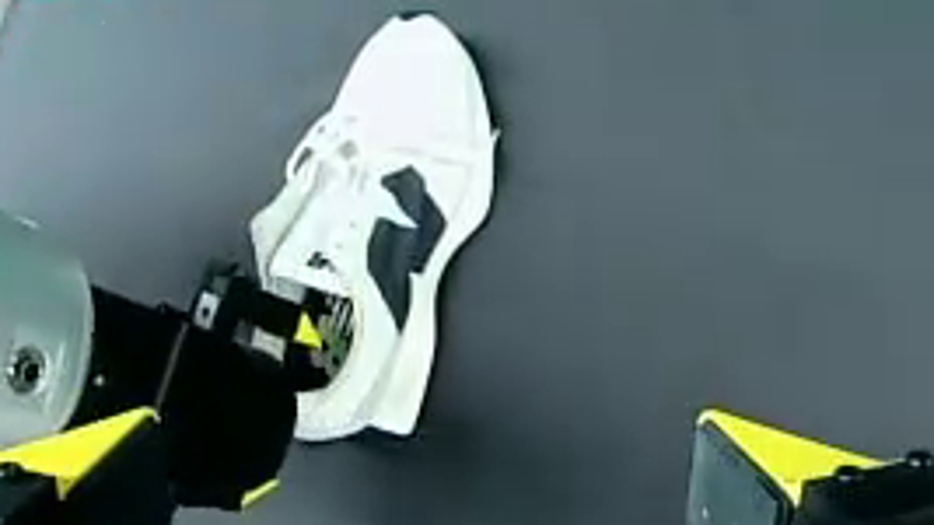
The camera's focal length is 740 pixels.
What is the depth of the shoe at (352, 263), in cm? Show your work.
Real span ≈ 27.6 cm
Edge pixels: (297, 426), (436, 22)
Span in the image = √((436 - 297)² + (426 - 22)²) = 427 px
Distance from the camera = focal length · real span / span in the image = 740 · 27.6 / 427 = 47.8 cm
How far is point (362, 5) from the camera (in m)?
0.587
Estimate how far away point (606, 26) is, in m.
0.486
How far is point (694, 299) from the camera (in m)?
0.412
